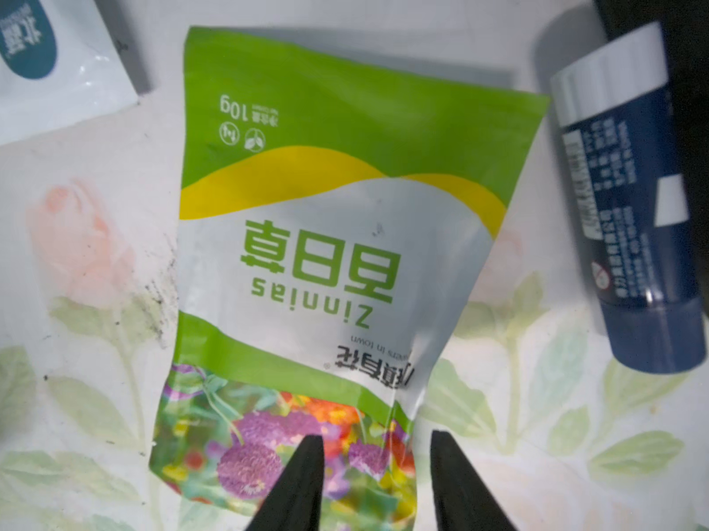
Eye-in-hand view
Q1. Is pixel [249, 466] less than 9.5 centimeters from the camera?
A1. no

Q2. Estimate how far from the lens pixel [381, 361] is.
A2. approximately 11.2 centimeters

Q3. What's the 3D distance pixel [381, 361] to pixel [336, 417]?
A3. approximately 3.2 centimeters

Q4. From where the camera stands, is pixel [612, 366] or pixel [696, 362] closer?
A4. pixel [696, 362]

